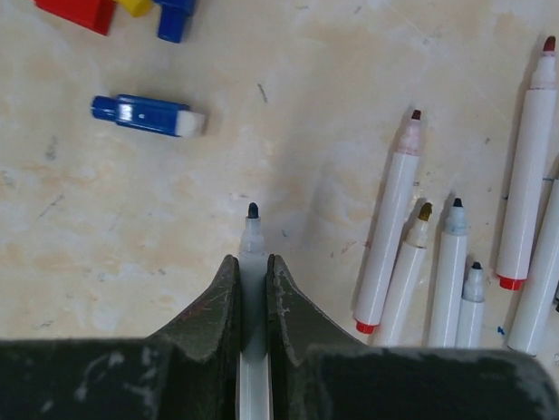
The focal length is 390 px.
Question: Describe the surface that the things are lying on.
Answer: A smooth, beige, lightly marked surface.

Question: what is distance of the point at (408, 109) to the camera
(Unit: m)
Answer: 0.144

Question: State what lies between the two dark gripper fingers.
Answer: A white marker with a dark tip lies between the gripper fingers.

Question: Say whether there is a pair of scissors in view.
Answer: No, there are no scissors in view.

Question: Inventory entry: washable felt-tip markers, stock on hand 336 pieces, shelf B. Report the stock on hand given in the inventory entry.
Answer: The stock on hand is 336 pieces.

